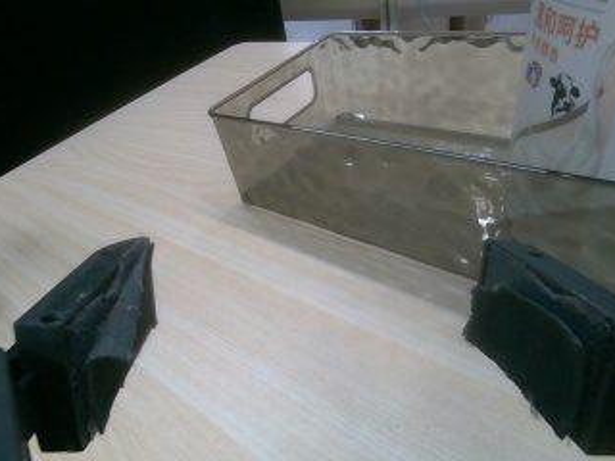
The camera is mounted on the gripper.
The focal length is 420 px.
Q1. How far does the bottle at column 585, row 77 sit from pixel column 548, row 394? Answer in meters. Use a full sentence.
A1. The distance separating pixel column 548, row 394 and the bottle at column 585, row 77 is roughly 0.134 m.

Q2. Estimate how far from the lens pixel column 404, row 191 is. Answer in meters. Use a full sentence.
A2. Looking through the camera, pixel column 404, row 191 is about 0.214 m away.

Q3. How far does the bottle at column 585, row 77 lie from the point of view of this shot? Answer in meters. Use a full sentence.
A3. The distance from the camera to the bottle at column 585, row 77 is 0.162 m.

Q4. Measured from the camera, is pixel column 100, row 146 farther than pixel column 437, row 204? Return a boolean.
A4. true

